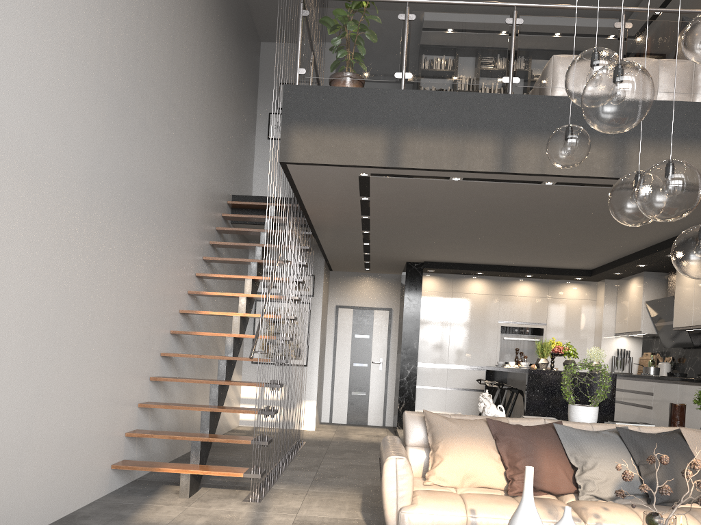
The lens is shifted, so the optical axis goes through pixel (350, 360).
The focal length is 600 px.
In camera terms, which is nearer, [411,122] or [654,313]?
[411,122]

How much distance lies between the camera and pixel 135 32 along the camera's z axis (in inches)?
183

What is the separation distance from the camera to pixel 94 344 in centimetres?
428

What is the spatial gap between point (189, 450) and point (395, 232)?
3433mm

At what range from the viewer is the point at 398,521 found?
11.1 feet

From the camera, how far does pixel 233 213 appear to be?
26.3ft

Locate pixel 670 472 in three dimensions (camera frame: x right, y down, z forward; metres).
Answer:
(1.97, 0.70, 3.69)

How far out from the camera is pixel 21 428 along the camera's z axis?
3.43 meters

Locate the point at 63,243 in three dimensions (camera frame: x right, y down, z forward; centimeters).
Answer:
(-181, -73, 378)

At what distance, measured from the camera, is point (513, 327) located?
926 centimetres

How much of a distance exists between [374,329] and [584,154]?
7.81m

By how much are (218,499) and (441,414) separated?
188 cm

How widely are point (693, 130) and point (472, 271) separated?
4.51m

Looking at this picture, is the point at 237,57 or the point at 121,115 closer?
the point at 121,115

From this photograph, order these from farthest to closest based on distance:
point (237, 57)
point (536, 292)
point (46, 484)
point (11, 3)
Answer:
point (536, 292) > point (237, 57) > point (46, 484) > point (11, 3)

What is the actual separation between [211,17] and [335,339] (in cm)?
527

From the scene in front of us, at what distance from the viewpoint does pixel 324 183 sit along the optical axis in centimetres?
514

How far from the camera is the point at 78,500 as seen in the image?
4.17 metres

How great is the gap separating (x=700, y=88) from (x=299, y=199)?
134 inches

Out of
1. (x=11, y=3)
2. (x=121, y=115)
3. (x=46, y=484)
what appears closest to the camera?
(x=11, y=3)

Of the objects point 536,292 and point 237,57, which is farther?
point 536,292

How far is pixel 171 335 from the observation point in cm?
591

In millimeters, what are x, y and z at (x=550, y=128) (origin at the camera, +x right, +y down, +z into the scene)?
(1518, -1765, 4557)
